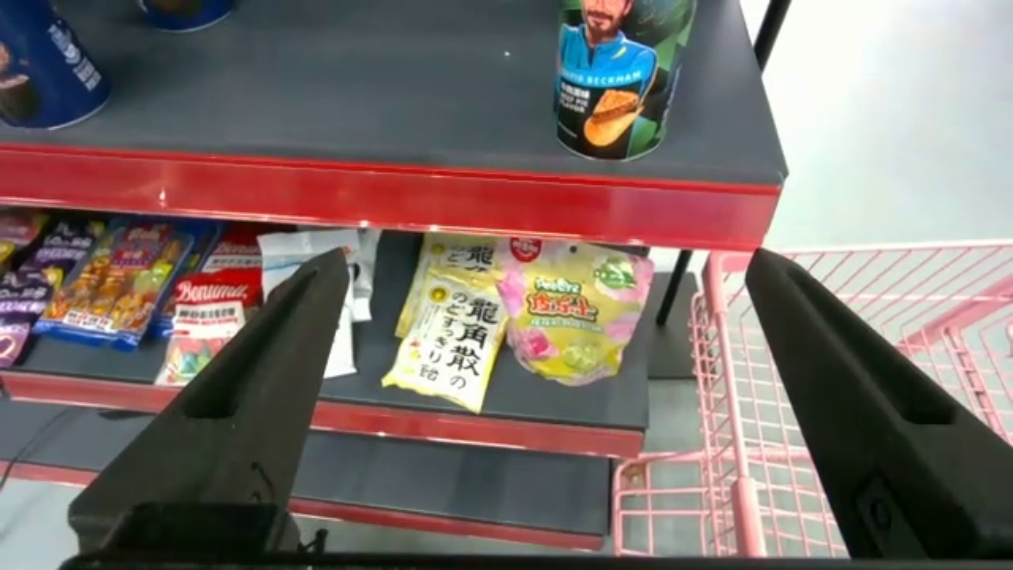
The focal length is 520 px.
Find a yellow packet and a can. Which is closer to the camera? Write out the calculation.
Yellow packet: pixel (451, 341), depth: about 67.0 cm
Can: pixel (624, 37), depth: about 22.3 cm
Comparison: 22.3 < 67.0
Closer: can
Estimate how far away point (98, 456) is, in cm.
105.5
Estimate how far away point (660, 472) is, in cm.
109.8
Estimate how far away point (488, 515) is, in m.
0.959
